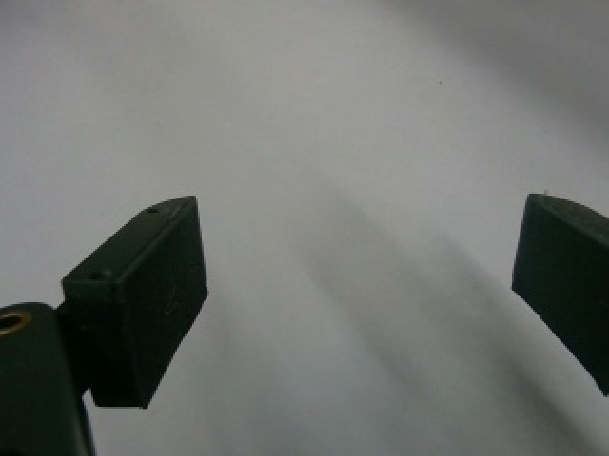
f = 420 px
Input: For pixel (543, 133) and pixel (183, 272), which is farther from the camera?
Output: pixel (543, 133)
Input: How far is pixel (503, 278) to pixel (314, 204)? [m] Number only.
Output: 0.067
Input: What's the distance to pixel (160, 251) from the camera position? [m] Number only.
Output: 0.078
